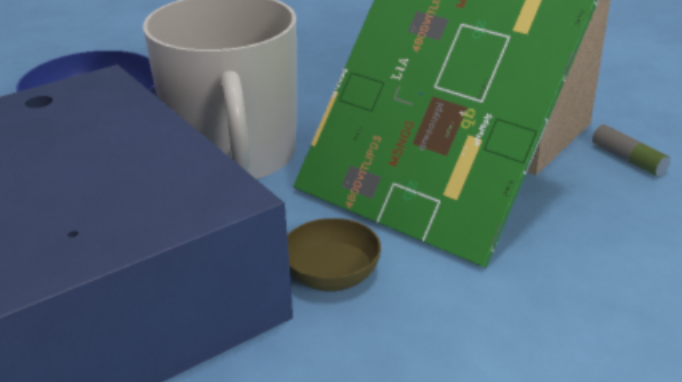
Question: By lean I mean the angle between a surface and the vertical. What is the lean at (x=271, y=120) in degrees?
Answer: 3

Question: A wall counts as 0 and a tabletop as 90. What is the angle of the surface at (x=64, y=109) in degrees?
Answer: 90

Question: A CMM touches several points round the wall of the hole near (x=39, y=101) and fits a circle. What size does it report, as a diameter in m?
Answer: 0.014

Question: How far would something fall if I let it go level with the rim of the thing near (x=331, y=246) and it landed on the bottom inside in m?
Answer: 0.012

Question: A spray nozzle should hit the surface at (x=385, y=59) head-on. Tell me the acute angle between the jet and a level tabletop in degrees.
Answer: 42

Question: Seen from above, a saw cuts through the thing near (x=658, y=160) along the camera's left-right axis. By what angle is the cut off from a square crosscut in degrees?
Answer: 34

